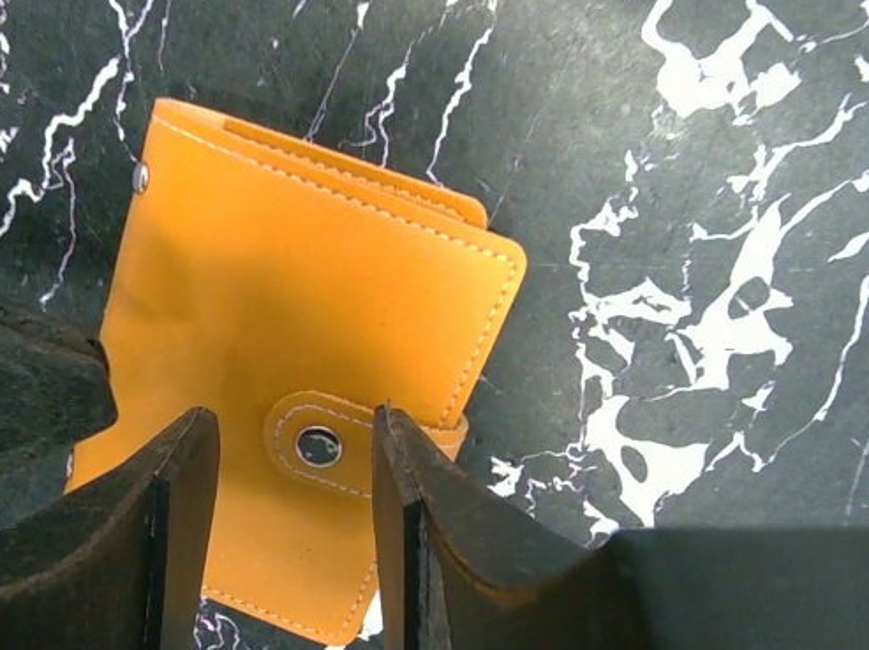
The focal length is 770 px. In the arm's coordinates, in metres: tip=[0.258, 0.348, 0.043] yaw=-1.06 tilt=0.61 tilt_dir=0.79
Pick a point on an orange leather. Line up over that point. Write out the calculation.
Orange leather: pixel (314, 286)
Spot straight below the gripper: (298, 407)
Offset right in the picture ≈ 0.004 m
Offset up in the picture ≈ 0.025 m
Picture right, in the arm's axes = (cos(yaw), sin(yaw)) = (cos(-1.06), sin(-1.06)) = (0.489, -0.872)
Picture up, in the arm's axes = (-sin(yaw), cos(yaw)) = (0.872, 0.489)
Move = offset right × picture right + offset up × picture up = 0.004 × (0.489, -0.872) + 0.025 × (0.872, 0.489) = (0.024, 0.009) m
Goal = tip + move = (0.258, 0.348) + (0.024, 0.009) = (0.282, 0.357) m
Length of the move = √(0.024² + 0.009²) = 0.026 m
Lined up before moving (within 0.02 m)? 0.026 ≥ 0.02, so no
